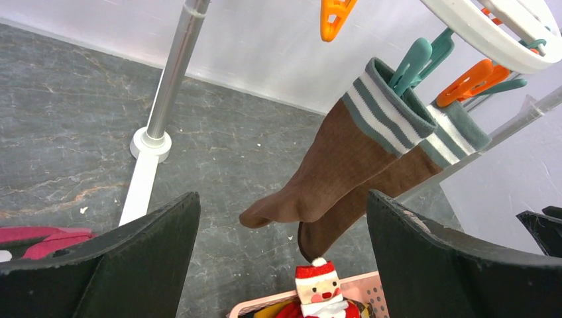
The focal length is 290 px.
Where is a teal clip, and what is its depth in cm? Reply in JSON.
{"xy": [416, 59], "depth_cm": 20.2}
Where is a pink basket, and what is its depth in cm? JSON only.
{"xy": [364, 289], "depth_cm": 50.9}
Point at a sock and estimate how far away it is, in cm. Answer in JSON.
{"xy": [375, 125], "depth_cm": 24.5}
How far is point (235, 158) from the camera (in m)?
0.55
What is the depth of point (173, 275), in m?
0.11
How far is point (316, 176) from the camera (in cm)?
30.8
